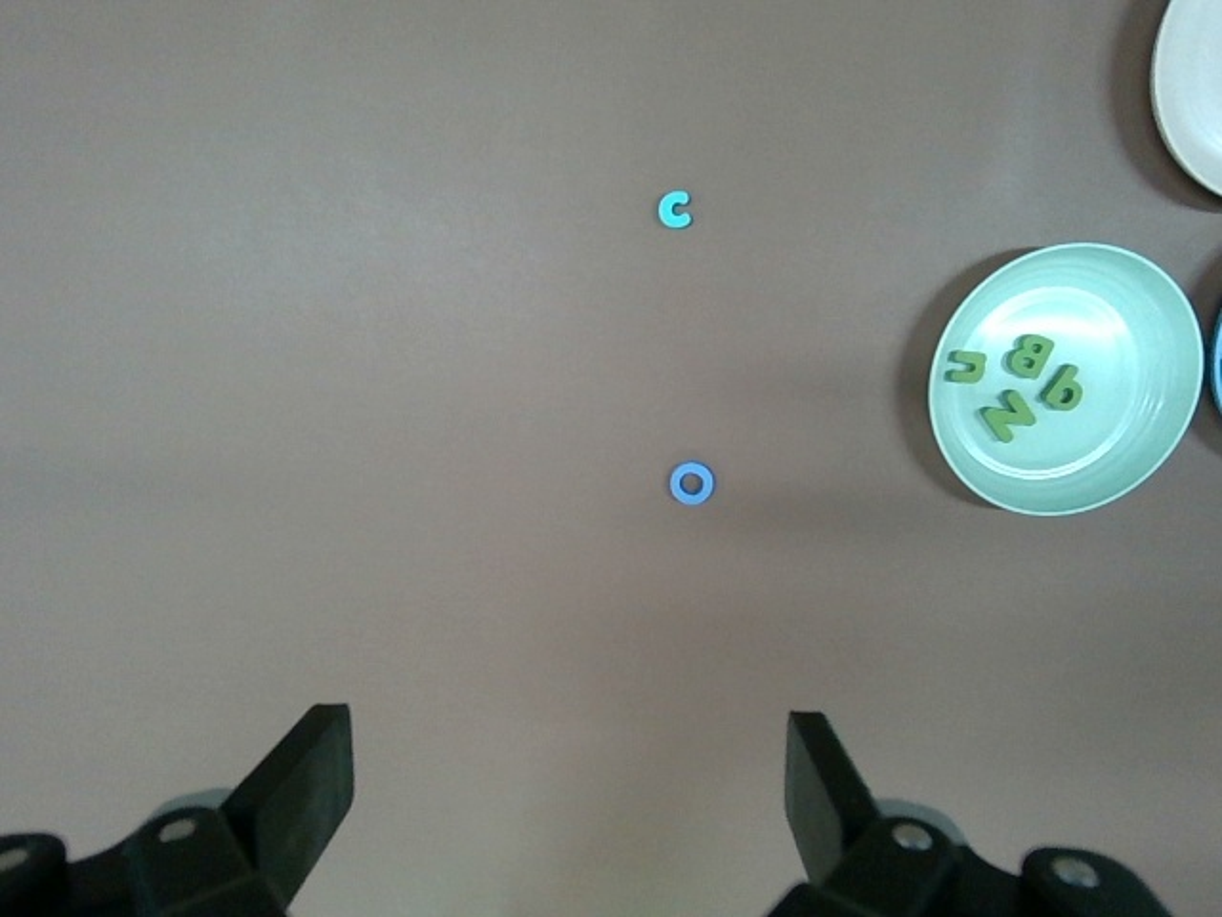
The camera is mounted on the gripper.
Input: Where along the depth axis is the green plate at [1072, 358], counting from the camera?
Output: approximately 54.9 cm
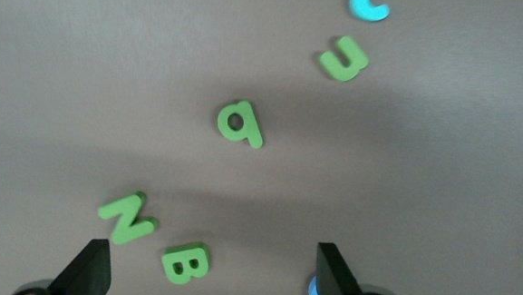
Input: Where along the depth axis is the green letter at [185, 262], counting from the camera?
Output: approximately 24.6 cm
